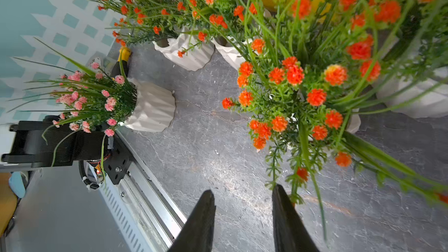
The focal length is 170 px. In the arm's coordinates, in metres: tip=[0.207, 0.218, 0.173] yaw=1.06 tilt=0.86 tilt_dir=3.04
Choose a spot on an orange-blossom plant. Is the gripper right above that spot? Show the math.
Orange-blossom plant: pixel (295, 89)
Spot straight below the gripper: (290, 179)
Offset right in the picture ≈ 0.034 m
Offset up in the picture ≈ 0.058 m
Picture right, in the arm's axes = (cos(yaw), sin(yaw)) = (cos(1.06), sin(1.06)) = (0.489, 0.872)
Picture up, in the arm's axes = (-sin(yaw), cos(yaw)) = (-0.872, 0.489)
Move = offset right * picture right + offset up * picture up = 0.034 * (0.489, 0.872) + 0.058 * (-0.872, 0.489) = (-0.034, 0.058) m
Target = tip + move = (0.207, 0.218) + (-0.034, 0.058) = (0.173, 0.276) m
Distance to move = sqrt((-0.034)^2 + 0.058^2) = 0.067 m
Lined up (within 0.02 m)? 0.067 >= 0.02, so no
